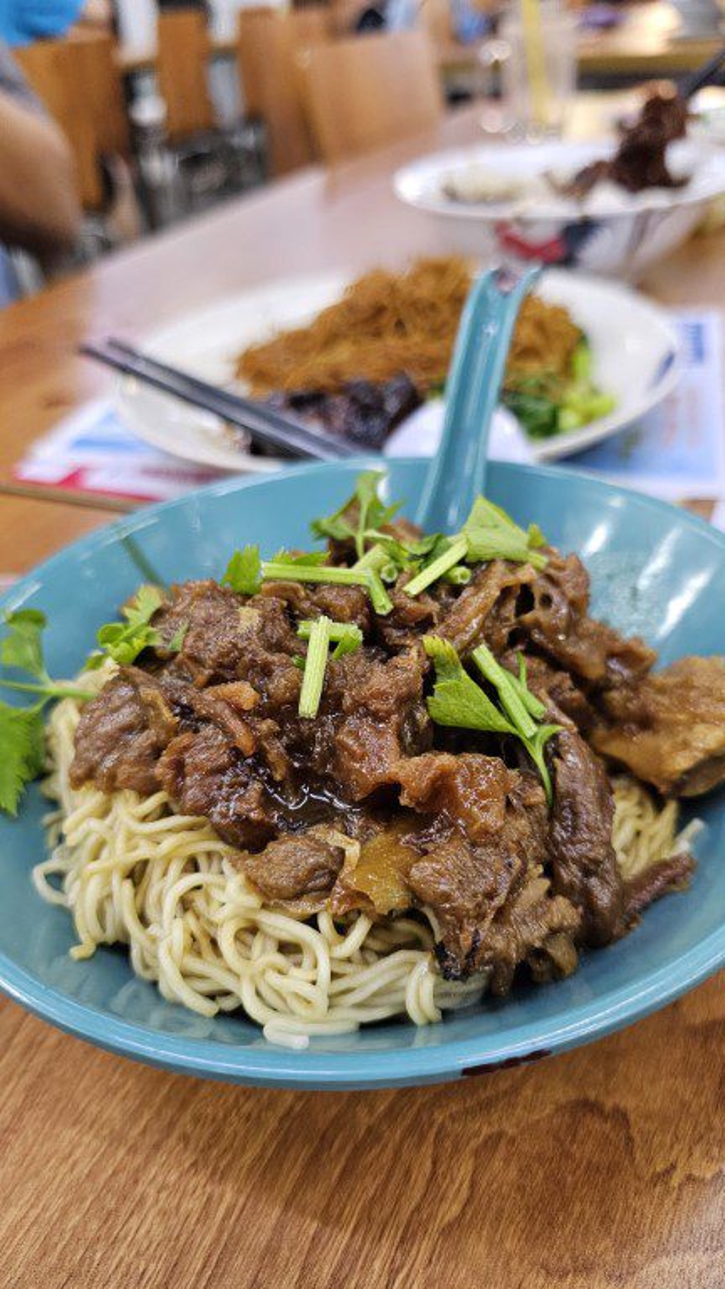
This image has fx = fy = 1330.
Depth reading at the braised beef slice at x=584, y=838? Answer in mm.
340
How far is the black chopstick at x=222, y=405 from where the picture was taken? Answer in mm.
526
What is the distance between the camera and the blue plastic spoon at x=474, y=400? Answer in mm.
461
